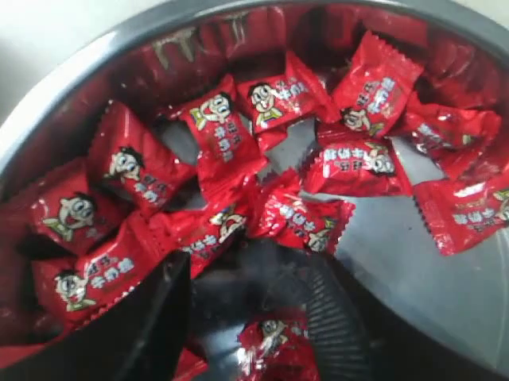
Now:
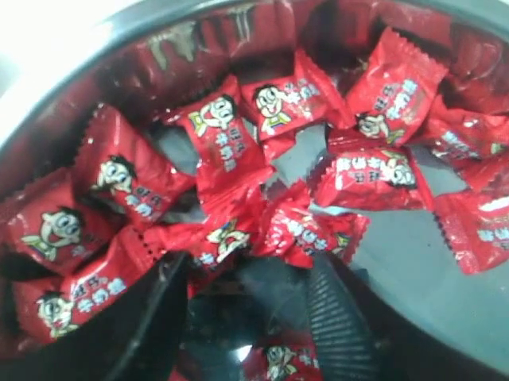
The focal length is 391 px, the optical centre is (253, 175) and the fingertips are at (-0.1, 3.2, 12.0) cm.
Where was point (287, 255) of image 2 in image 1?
[279, 236]
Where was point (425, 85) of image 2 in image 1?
[402, 82]
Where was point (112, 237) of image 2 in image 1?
[122, 221]
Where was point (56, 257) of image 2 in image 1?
[72, 238]
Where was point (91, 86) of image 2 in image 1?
[102, 86]
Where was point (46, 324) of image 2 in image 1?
[63, 298]
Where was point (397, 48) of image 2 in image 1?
[376, 50]
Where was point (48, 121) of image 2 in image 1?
[64, 116]
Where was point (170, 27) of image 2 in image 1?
[172, 32]
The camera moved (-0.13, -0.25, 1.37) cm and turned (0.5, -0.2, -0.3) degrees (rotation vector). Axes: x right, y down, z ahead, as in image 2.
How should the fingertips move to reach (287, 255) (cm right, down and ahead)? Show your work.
Same point in image 1: (279, 236)
Lens distortion: small
With the camera's turn undone = (279, 236) rotated by (-0.5, 0.2, 0.3) degrees = (280, 240)
Shift in y = 240 - 255 = -15 px
Pixels from centre = 240 - 175 = 65 px
Depth = (focal length * move down - pixels from centre * move ahead) / shift = (391 * (-0.25) - 65 * 1.37) / (-15) = (-97.75 - 89.05) / (-15) = -186.8 / (-15) = 12.5 cm
Right of the camera = (x - centre x) * depth / focal length = (287 - 253) * 12.5 / 391 = 1.1 cm
Down from the camera = (y - centre y) * depth / focal length = (255 - 175) * 12.5 / 391 = 2.6 cm
From the fingertips = (right, down, depth) - fingertips = (1.1, 2.6, 12.5) - (-0.1, 3.2, 12.0) = (1.2, -0.6, 0.5) cm
Would the fingertips close on that exact spot? maybe
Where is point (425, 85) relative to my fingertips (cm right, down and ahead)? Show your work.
Same point in image 1: (402, 82)
Lens distortion: small
With the camera's turn undone = (402, 82) rotated by (-0.5, 0.2, 0.3) degrees = (404, 86)
Shift in x = 404 - 425 = -21 px
Pixels from centre = 404 - 253 = 151 px
Depth = (focal length * move right - pixels from centre * move ahead) / shift = (391 * (-0.13) - 151 * 1.37) / (-21) = (-50.83 - 206.87) / (-21) = -257.7 / (-21) = 12.3 cm
Right of the camera = (x - centre x) * depth / focal length = (425 - 253) * 12.3 / 391 = 5.4 cm
Down from the camera = (y - centre y) * depth / focal length = (85 - 175) * 12.3 / 391 = -2.8 cm
From the fingertips = (right, down, depth) - fingertips = (5.4, -2.8, 12.3) - (-0.1, 3.2, 12.0) = (5.5, -6.0, 0.3) cm
Would the fingertips close on that exact spot? no
